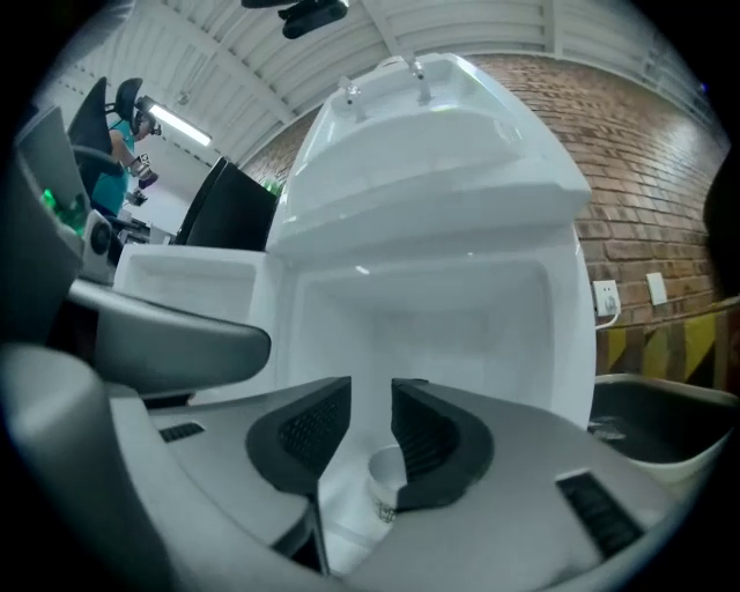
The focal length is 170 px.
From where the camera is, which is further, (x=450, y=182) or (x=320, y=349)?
(x=320, y=349)

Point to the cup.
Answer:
(387,476)

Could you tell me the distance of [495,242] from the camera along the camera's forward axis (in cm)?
11.3

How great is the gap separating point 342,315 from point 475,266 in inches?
7.45

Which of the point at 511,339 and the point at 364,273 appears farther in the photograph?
the point at 511,339

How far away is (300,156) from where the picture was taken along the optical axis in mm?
211

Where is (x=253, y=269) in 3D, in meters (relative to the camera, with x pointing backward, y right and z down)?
(-0.184, -0.139, -0.025)

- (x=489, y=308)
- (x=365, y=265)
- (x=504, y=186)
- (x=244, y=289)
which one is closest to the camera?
(x=504, y=186)

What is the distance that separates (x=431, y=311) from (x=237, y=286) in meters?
0.292

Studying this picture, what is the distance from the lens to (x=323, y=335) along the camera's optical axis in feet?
0.722

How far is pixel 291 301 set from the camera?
192mm

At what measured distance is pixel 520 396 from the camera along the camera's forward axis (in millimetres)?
193

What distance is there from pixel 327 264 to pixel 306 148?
0.196 metres

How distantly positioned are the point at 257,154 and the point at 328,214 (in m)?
2.712

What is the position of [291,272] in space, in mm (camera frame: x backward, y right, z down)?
(-197, -94, -23)

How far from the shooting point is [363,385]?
292 millimetres

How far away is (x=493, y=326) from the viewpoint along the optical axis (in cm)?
24.0

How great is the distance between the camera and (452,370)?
258 mm
